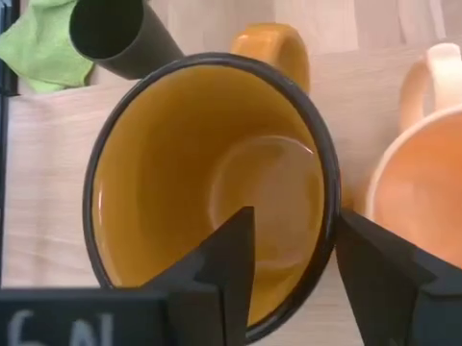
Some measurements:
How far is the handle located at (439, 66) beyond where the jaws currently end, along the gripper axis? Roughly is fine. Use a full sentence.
The gripper's remaining advance to be level with the handle located at (439, 66) is 41 mm.

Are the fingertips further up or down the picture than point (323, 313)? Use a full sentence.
The fingertips are further up in the picture.

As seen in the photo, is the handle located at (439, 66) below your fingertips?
No.

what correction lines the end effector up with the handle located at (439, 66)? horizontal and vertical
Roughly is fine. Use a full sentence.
Getting the TCP in line with the handle located at (439, 66) takes 64 mm to the right and 52 mm up.

